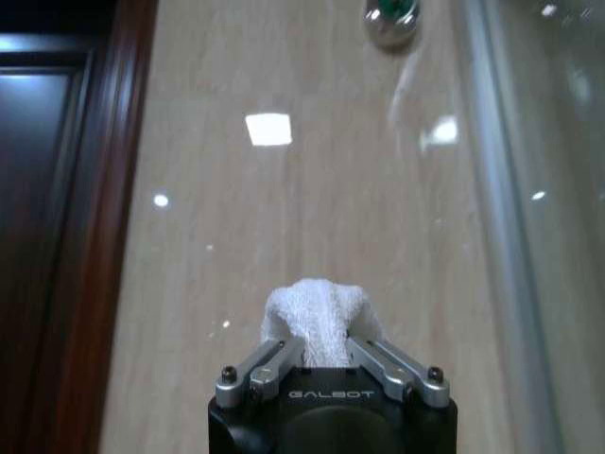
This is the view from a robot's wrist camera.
farther from camera: the spot at [327, 256] or the spot at [354, 373]? Return JSON. Answer: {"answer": "spot at [327, 256]"}
farther from camera: the spot at [528, 203] or the spot at [286, 110]? Return JSON. Answer: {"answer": "spot at [286, 110]"}
farther from camera: the spot at [455, 281] or the spot at [583, 395]? Return JSON. Answer: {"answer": "spot at [455, 281]"}
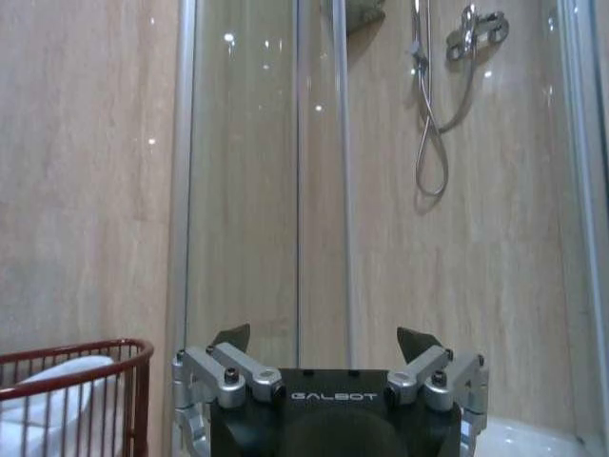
farther from camera: the spot at [533, 194] or the spot at [332, 175]? Return JSON. Answer: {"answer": "spot at [533, 194]"}
farther from camera: the spot at [291, 145] or the spot at [535, 233]? Return JSON. Answer: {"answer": "spot at [535, 233]"}
farther from camera: the spot at [133, 225] or the spot at [548, 136]? Return JSON. Answer: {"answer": "spot at [548, 136]"}
